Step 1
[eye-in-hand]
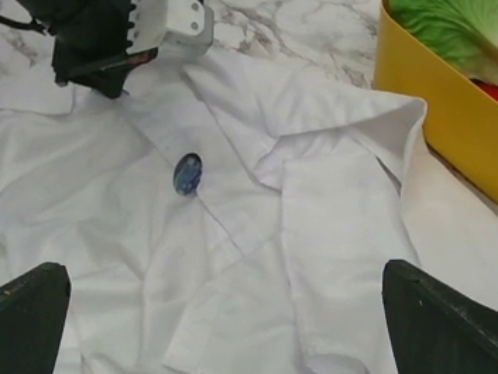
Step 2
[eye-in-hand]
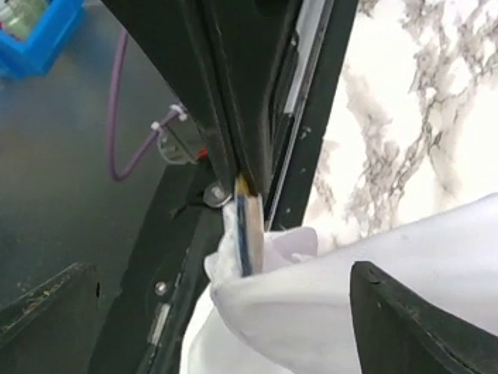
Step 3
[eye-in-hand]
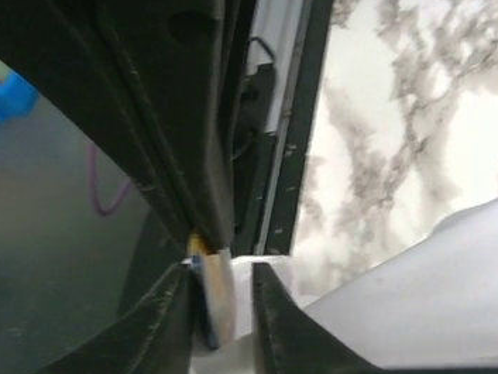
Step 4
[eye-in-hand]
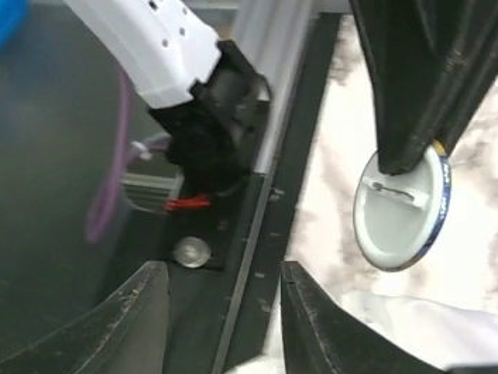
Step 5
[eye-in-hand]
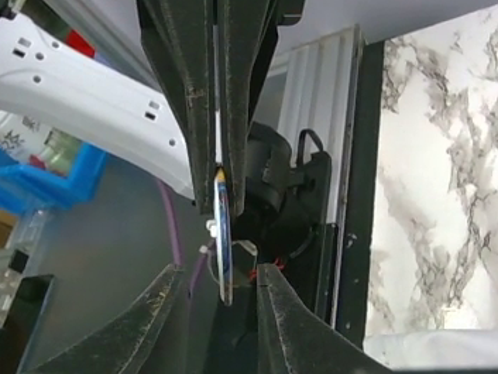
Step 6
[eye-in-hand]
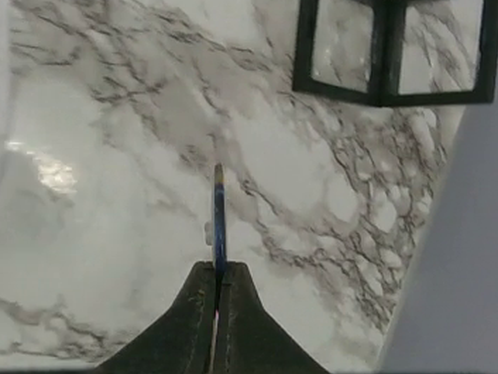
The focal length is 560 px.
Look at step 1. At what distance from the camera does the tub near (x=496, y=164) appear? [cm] Close to 51.4 cm.
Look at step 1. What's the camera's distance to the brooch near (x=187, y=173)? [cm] 53.7 cm, roughly.
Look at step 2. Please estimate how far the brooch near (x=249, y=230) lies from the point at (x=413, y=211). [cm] About 29.4 cm.
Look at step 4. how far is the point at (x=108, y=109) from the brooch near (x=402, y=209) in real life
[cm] I'd say 52.5 cm.
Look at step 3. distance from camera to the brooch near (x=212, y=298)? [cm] The brooch near (x=212, y=298) sits about 14.3 cm away.
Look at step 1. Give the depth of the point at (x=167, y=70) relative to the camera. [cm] Approximately 67.5 cm.
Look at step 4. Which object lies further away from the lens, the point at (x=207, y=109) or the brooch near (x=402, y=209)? The point at (x=207, y=109) is the more distant one.
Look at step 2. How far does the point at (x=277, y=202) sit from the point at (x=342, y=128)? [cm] Somewhere around 9.0 cm.
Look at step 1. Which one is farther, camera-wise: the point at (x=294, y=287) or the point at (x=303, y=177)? The point at (x=303, y=177), by depth.
